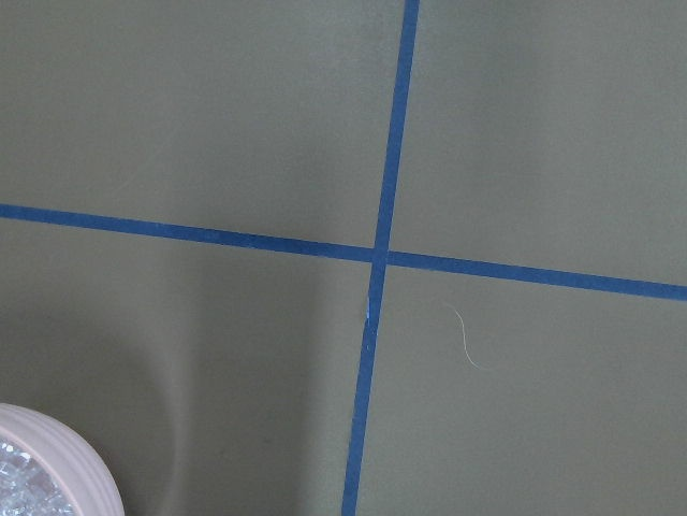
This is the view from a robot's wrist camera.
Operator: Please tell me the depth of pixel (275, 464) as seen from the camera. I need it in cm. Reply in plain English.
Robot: Around 35.1 centimetres.
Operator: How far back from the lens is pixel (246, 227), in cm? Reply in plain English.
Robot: 35.6 centimetres.
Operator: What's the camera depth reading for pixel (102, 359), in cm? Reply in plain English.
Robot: About 35.9 centimetres from the camera.
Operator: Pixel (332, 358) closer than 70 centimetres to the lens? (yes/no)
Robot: Yes
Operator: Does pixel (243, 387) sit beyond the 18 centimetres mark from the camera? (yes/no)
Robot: Yes
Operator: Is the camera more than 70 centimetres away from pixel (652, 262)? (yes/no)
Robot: No
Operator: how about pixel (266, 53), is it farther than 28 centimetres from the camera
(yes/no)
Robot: Yes
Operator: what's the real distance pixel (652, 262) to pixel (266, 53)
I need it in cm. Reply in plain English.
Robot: They're about 30.7 centimetres apart.
